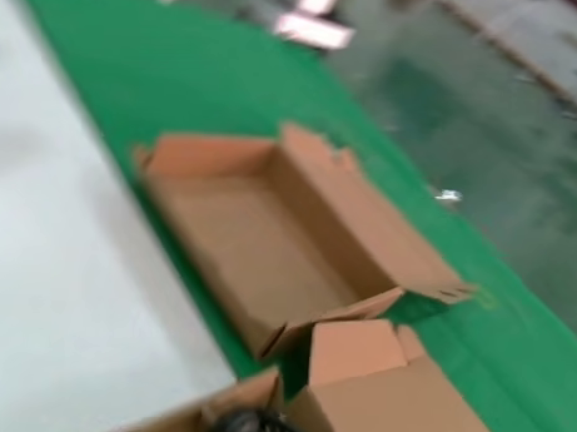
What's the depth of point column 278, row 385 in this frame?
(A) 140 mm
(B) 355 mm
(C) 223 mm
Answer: B
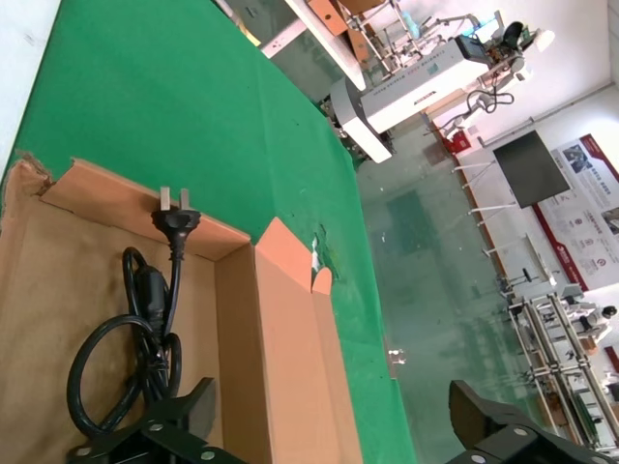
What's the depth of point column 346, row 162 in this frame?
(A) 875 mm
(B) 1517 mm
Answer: A
